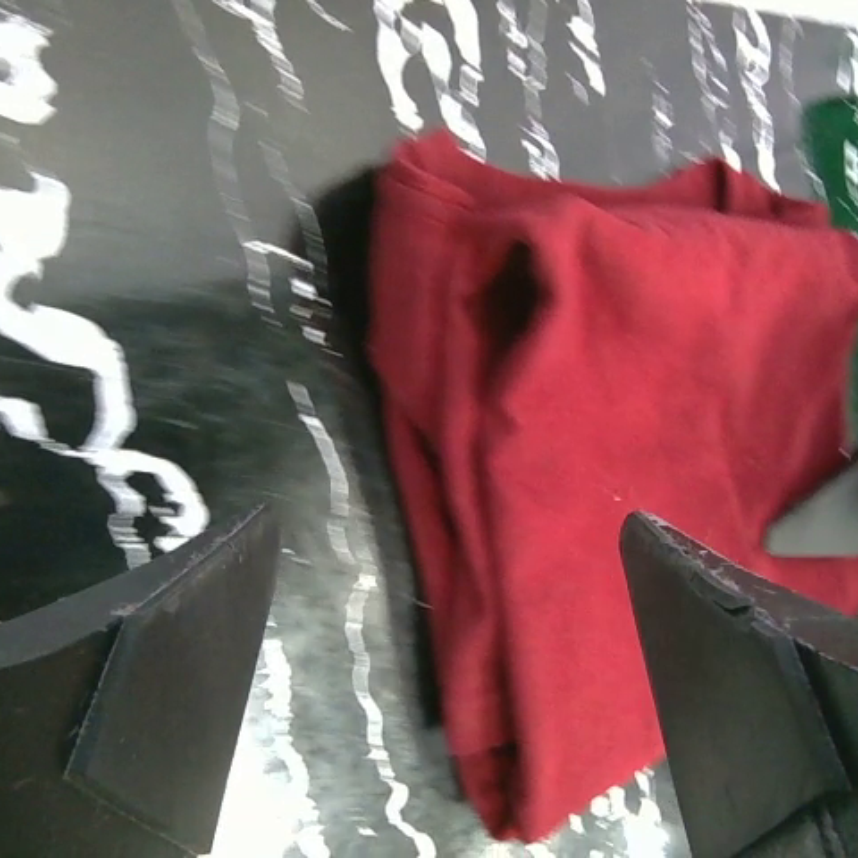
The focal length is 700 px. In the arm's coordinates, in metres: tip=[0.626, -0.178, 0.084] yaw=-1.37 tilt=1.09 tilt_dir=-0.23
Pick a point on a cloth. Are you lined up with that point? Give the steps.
Cloth: pixel (592, 356)
Going straight down, the gripper lands at: (310, 513)
Error right in the image ≈ 0.077 m
Error up in the image ≈ 0.050 m
Image right, in the arm's axes = (cos(yaw), sin(yaw)) = (cos(-1.37), sin(-1.37)) = (0.199, -0.980)
Image up, in the arm's axes = (-sin(yaw), cos(yaw)) = (0.980, 0.199)
Move = error right × image right + error up × image up = 0.077 × (0.199, -0.980) + 0.050 × (0.980, 0.199) = (0.064, -0.066) m
Target = tip + move = (0.626, -0.178) + (0.064, -0.066) = (0.690, -0.244) m
Distance to move = √(0.064² + (-0.066)²) = 0.092 m
Lined up (within 0.02 m)? 0.092 ≥ 0.02, so no
